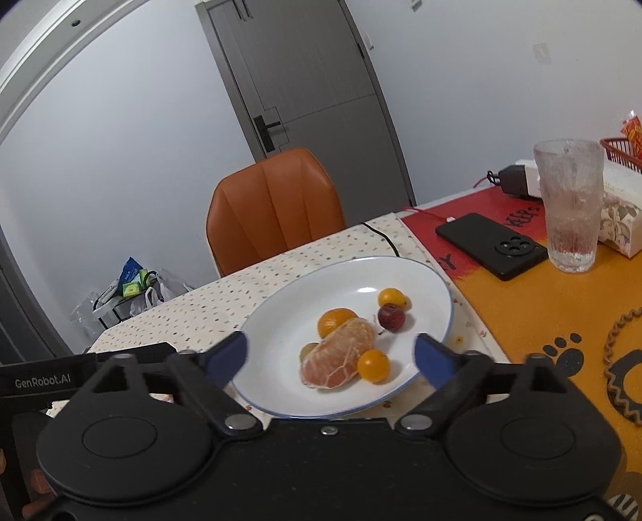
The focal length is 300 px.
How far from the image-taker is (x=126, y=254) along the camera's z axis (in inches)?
74.14

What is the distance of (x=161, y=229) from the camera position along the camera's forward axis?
1856mm

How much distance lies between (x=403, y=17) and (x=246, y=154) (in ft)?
4.036

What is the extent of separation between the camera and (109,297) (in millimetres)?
1772

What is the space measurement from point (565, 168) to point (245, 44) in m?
1.925

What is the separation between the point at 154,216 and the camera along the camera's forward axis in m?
1.812

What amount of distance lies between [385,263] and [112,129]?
2181 millimetres

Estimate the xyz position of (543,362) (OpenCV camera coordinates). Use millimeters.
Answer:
(67, 31, 73)

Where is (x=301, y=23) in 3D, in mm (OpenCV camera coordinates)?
(-178, -1511, 1414)

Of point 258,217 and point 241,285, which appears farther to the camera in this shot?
point 258,217

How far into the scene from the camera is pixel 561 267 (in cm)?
24.6

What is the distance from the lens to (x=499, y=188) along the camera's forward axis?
49.0 cm

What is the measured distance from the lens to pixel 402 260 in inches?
12.04

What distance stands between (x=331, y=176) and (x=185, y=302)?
1499mm

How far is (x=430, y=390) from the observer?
0.655 ft

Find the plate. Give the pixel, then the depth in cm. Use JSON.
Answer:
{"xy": [281, 321], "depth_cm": 32.4}

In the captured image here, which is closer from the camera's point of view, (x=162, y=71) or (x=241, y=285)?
(x=241, y=285)

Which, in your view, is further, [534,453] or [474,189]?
[474,189]
